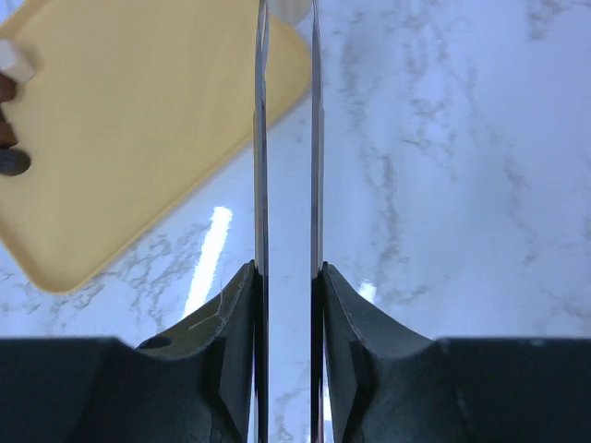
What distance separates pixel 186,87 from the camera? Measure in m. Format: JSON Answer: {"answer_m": 0.30}
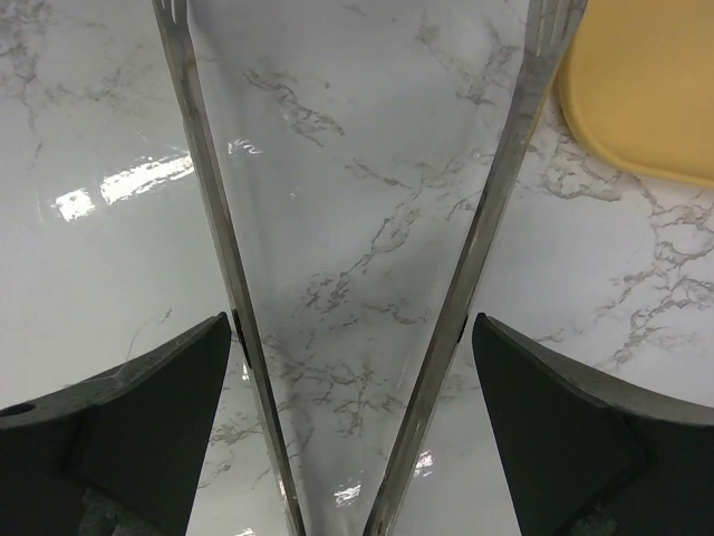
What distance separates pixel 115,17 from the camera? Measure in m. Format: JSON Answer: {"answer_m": 0.15}
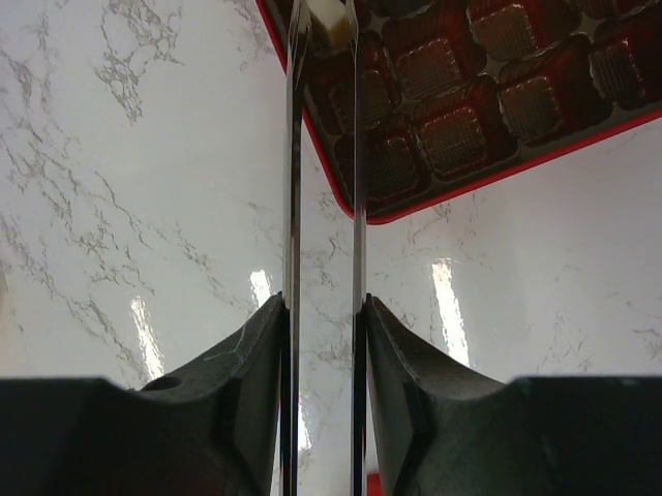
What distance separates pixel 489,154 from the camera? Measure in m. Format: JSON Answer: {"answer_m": 0.23}
